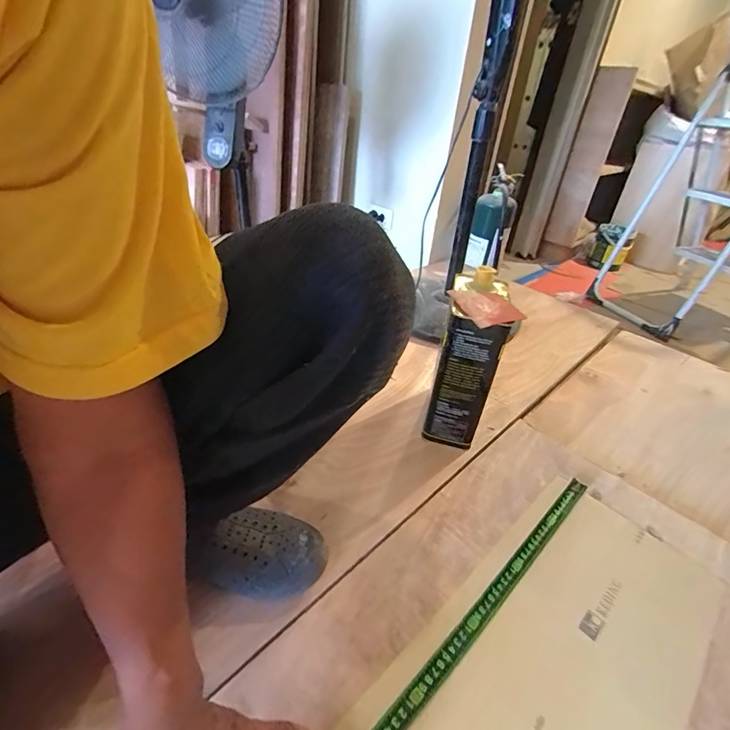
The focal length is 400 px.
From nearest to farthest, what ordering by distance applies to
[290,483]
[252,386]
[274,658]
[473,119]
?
[252,386] < [274,658] < [290,483] < [473,119]

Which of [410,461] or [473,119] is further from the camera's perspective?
[473,119]

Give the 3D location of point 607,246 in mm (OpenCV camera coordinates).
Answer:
(1170, -573, 1952)

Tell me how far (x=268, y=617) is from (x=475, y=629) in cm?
23.0

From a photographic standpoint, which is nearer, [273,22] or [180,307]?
[180,307]

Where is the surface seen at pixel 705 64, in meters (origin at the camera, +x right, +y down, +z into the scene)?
(1.123, -0.989, 1.335)

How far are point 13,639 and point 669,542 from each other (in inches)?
31.70

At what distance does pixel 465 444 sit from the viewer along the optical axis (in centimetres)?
68.7

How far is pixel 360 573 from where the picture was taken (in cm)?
49.6

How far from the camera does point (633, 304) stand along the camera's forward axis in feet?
5.776

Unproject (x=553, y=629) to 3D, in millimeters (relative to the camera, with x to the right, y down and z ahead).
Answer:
(215, 302, 462)

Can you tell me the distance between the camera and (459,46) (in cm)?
108.1

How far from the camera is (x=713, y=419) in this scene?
0.850m

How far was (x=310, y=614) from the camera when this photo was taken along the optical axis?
1.485 feet

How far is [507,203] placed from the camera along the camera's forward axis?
4.416ft

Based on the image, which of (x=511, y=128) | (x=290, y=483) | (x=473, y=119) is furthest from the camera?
(x=511, y=128)

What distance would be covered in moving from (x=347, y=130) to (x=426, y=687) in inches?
60.04

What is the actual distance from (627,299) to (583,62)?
38.52 inches

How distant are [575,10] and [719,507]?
138.9cm

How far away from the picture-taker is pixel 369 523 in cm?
56.2

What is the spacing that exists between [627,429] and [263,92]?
1291mm

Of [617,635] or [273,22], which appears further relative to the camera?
[273,22]

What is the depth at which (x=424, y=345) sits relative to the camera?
0.950 metres
